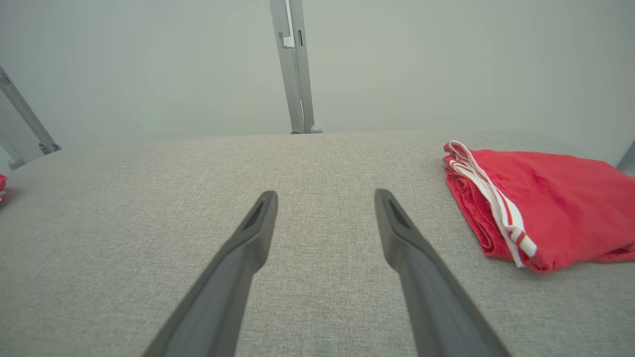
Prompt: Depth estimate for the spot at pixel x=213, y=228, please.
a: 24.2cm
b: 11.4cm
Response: a

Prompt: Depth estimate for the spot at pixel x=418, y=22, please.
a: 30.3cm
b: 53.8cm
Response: b

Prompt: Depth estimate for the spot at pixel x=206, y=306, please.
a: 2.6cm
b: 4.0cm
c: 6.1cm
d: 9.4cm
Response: c

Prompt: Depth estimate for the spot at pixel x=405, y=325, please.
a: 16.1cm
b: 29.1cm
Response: a

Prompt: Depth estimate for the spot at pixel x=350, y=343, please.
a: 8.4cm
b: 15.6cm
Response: b

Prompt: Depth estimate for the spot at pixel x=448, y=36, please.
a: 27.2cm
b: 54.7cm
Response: b

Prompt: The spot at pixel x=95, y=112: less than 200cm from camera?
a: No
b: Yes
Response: b

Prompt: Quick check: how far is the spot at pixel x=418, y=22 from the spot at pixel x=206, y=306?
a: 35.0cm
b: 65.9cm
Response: b

